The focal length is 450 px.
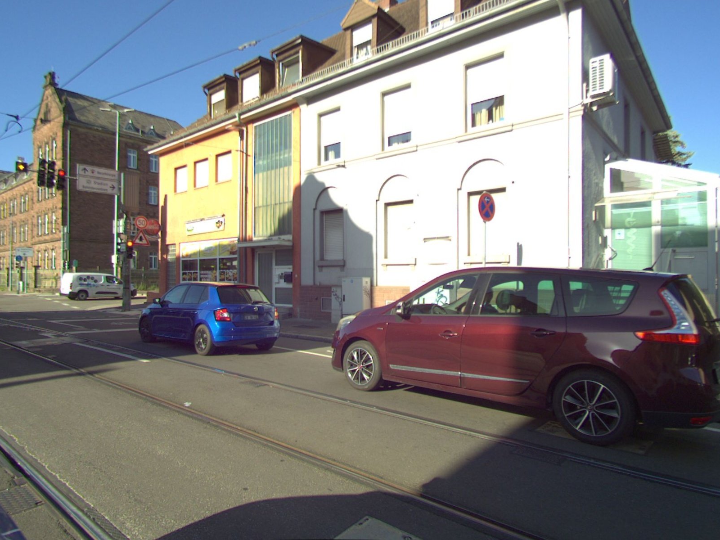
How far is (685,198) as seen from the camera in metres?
10.8

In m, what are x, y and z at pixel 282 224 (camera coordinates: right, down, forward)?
(-2.78, -1.57, 15.88)

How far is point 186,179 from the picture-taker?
19.9m

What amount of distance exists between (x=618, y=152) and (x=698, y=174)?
1.78 m

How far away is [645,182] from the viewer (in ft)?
37.2

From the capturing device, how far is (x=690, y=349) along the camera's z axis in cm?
376

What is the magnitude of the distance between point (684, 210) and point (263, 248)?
41.2 ft

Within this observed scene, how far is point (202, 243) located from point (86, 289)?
14.9 metres

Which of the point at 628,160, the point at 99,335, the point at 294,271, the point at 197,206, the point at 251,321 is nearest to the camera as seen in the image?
the point at 251,321

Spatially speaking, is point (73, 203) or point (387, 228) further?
point (73, 203)

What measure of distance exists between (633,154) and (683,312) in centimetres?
905

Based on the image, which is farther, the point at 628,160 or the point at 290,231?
the point at 290,231

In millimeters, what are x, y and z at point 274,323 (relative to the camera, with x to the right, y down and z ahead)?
(-1735, 1060, 8997)

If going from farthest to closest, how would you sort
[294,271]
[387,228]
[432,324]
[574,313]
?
[294,271], [387,228], [432,324], [574,313]

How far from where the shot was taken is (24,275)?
45666 mm

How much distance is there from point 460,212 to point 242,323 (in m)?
6.41

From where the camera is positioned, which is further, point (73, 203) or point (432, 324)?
point (73, 203)

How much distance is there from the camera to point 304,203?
49.9 ft

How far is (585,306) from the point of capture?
14.0ft

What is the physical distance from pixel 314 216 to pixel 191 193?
7695 mm

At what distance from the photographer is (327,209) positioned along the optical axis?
14977mm

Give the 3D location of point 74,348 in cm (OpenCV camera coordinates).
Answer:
(-570, 151, 858)

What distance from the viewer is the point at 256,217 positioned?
56.0 ft
